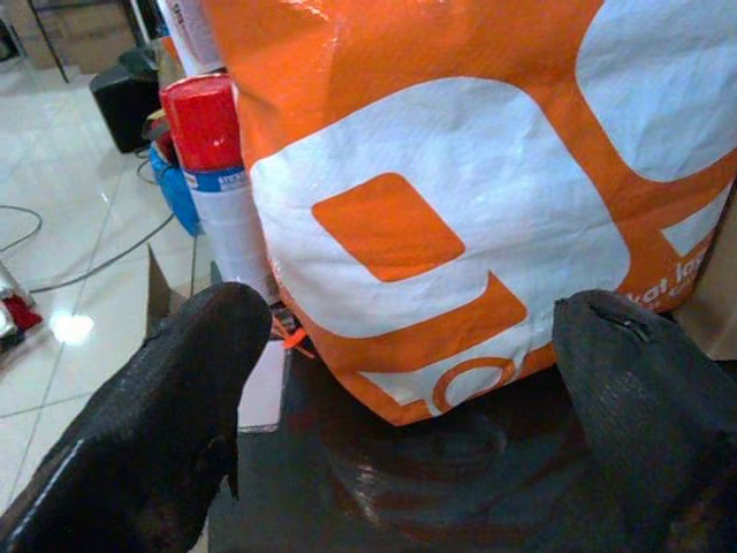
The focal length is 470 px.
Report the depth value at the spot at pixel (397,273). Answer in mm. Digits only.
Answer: 242
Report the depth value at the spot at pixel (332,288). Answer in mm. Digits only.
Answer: 256
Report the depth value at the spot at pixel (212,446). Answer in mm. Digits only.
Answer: 73
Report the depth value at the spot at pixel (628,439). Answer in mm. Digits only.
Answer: 74
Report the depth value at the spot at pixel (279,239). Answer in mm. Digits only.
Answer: 256
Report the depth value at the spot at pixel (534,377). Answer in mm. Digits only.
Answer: 342
